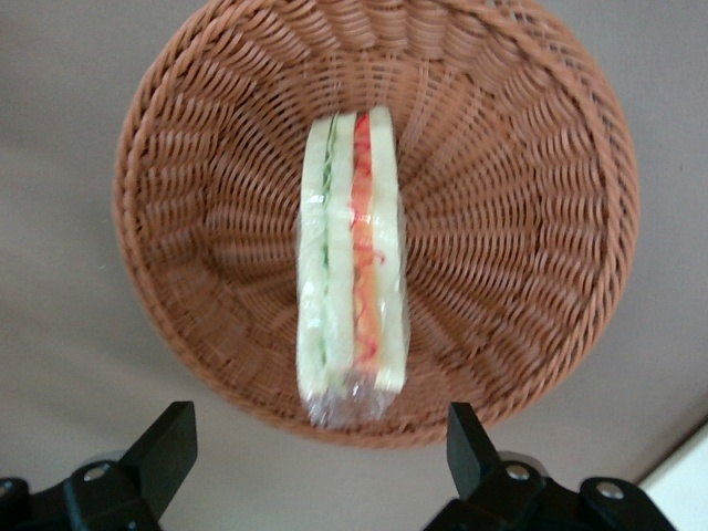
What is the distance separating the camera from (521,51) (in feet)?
0.652

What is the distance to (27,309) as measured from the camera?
350 millimetres

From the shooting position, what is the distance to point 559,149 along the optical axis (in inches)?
9.15

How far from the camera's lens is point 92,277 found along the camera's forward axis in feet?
1.088

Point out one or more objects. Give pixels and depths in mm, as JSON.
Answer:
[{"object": "basket", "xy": [532, 220], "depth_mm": 273}, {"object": "sandwich", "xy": [352, 267], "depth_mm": 202}]

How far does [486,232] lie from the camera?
0.276m

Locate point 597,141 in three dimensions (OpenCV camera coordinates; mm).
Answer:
(116, -63, 206)

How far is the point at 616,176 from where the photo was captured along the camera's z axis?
8.35 inches

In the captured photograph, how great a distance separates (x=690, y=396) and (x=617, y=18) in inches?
10.91

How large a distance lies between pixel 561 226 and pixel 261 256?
19.3 cm

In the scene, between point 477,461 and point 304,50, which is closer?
point 477,461

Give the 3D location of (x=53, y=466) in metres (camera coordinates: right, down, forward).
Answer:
(-0.305, 0.196, 0.430)

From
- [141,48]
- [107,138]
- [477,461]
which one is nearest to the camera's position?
[477,461]

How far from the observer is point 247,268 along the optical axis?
0.989 feet

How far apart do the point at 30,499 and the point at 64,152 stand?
0.263 m

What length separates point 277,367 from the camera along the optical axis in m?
0.318

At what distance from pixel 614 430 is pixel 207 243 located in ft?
1.152

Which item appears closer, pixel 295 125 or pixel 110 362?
pixel 295 125
